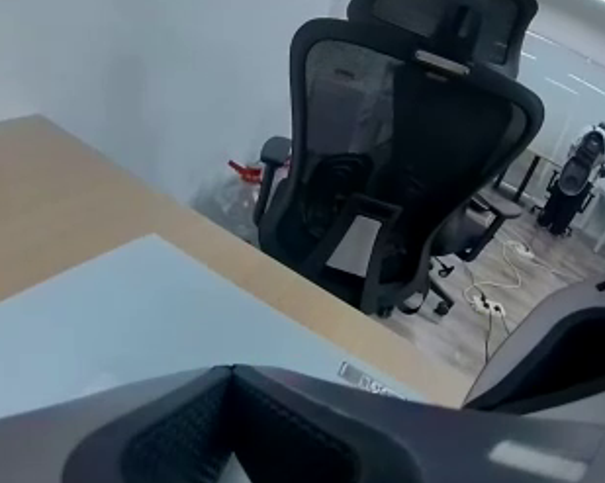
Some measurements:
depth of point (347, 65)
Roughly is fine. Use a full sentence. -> The distance from the camera to point (347, 65) is 20 inches.
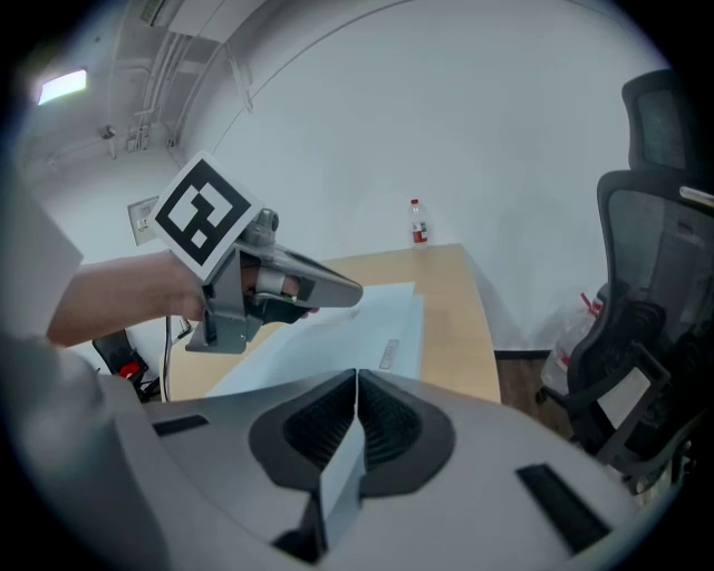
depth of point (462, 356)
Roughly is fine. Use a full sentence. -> The distance from the camera to point (462, 356) is 8 inches.
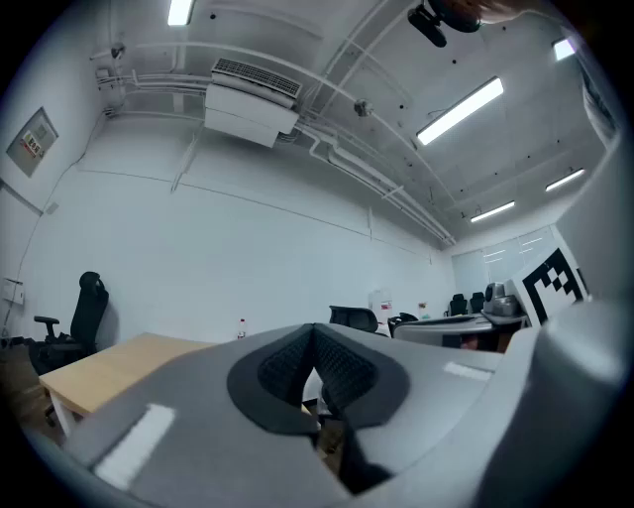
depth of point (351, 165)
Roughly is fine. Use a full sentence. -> The distance from the camera to point (351, 165) is 75 inches.
